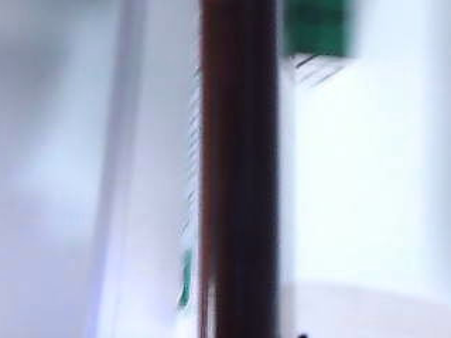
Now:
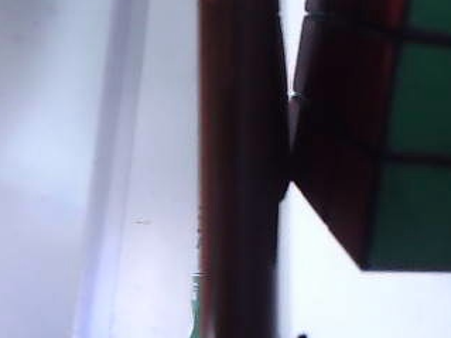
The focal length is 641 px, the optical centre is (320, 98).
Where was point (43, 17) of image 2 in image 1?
[58, 66]
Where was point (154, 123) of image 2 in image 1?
[148, 145]
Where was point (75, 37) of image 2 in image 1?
[83, 81]
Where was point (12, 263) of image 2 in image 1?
[36, 261]
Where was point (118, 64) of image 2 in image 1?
[117, 99]
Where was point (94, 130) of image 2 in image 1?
[99, 153]
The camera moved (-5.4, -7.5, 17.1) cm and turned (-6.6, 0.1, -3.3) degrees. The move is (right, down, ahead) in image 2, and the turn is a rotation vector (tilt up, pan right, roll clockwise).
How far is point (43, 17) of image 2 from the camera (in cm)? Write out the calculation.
Same point in image 1: (58, 66)
Lens distortion: small
Without the rotation = (58, 66) rotated by (6.6, -0.1, 3.3) degrees = (57, -24)
Disparity in y = -24 - 17 = -41 px
Pixels from centre = -24 - 98 = -122 px
Depth = (focal length * move down - pixels from centre * move ahead) / disparity = (641 * (-7.5) - (-122) * 17.1) / (-41) = (-4807.5 - (-2086.2)) / (-41) = -2721.3 / (-41) = 66.4 cm
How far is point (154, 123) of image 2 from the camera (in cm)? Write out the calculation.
Same point in image 1: (148, 145)
Lens distortion: small
Without the rotation = (148, 145) rotated by (6.6, -0.1, 3.3) degrees = (147, 61)
Disparity in y = 61 - 123 = -62 px
Pixels from centre = 61 - 98 = -37 px
Depth = (focal length * move down - pixels from centre * move ahead) / disparity = (641 * (-7.5) - (-37) * 17.1) / (-62) = (-4807.5 - (-632.7)) / (-62) = -4174.8 / (-62) = 67.3 cm
